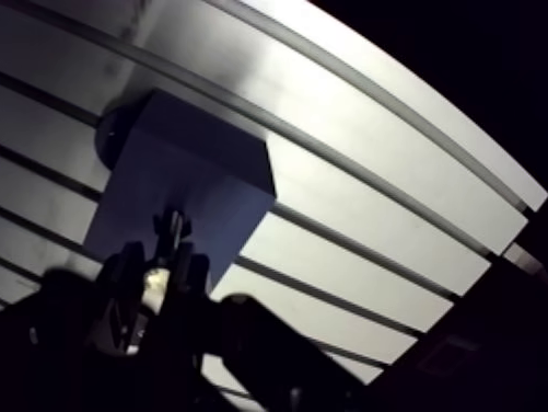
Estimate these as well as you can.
**Of the two, the spot at pixel (196, 205) and the spot at pixel (445, 254), which is closest to the camera?**
The spot at pixel (196, 205).

**which one is more distant the spot at pixel (7, 251) or the spot at pixel (158, 146)**
The spot at pixel (7, 251).

**what is distance of the spot at pixel (86, 79) to the camera**
225 mm.

**How far back from the lens is the spot at pixel (124, 266)?**
142 mm.

**What's the as-the-crow-flies distance from the spot at pixel (322, 122) to the spot at pixel (7, 251)?**
256 mm.

